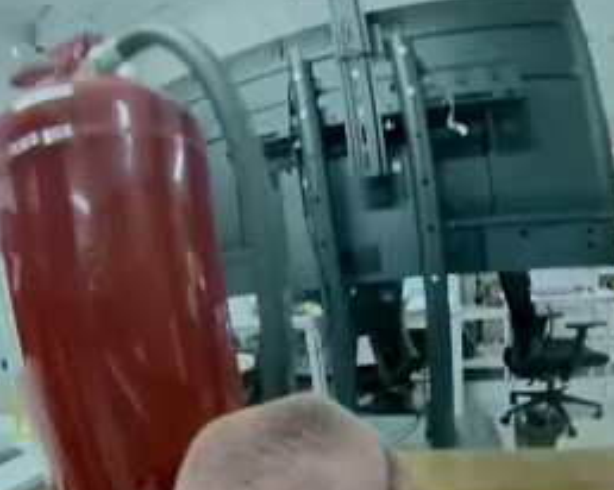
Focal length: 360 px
Is distance camera to the extinguisher seen at 103,331 smaller than 30 centimeters?

Yes

From the camera, how far is point 439,127 in cm?

79

As seen in the photo, which lies farther from the camera: point 403,369 or point 491,53?

point 403,369

Distance of point 303,124 from the lens in cm?

78

Which one is closer to the lens, point 600,181 or point 129,262, in this image?

point 129,262

What depth does the camera see point 172,453 at in cm?

14

How much is the distance from the extinguisher seen at 103,331 to point 303,124 in cm?

71

